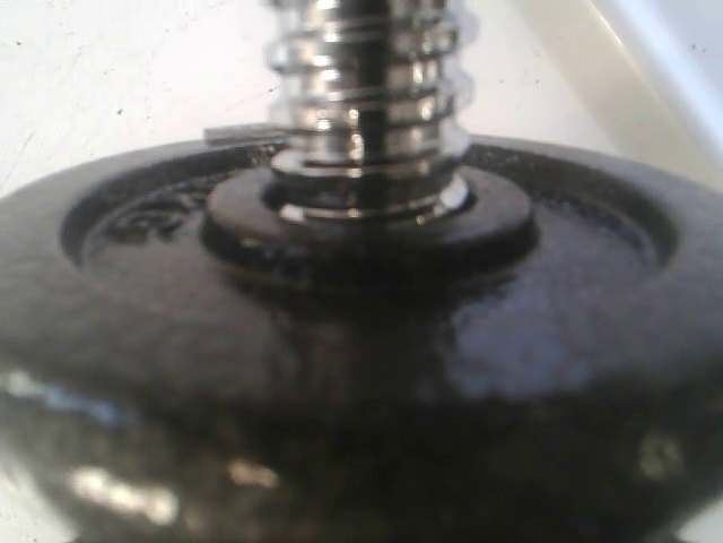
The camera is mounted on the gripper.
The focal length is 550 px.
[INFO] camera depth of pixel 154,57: 17.2 cm
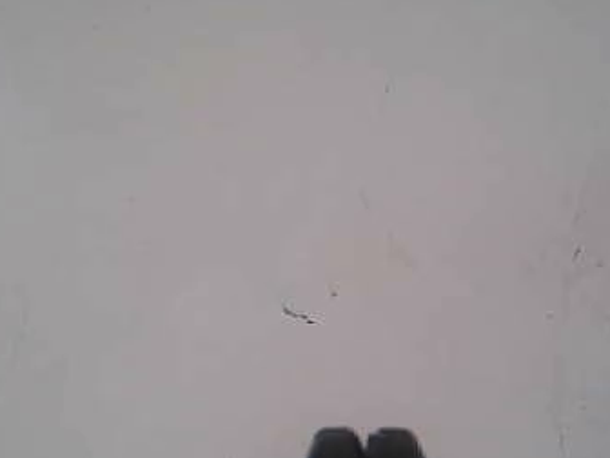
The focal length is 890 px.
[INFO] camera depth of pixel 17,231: 37.8 cm
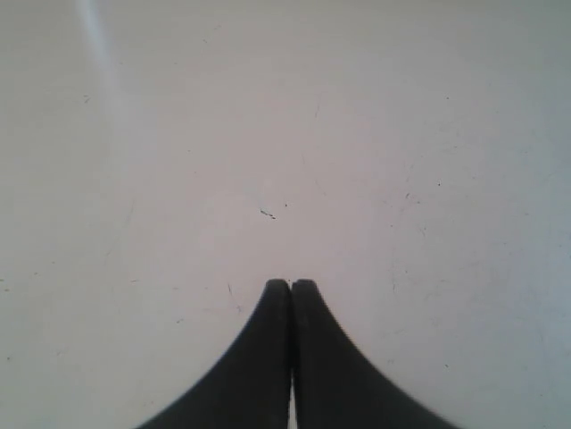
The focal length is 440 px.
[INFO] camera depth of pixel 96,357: 24.3 cm
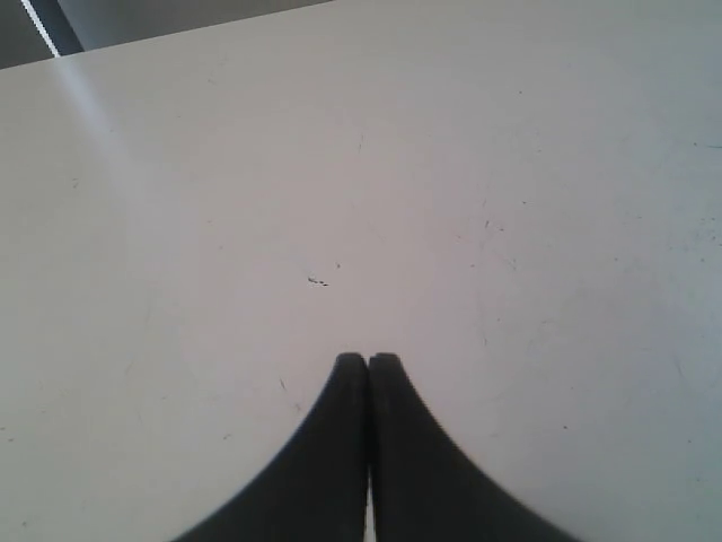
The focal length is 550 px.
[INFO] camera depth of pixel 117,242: 38.3 cm
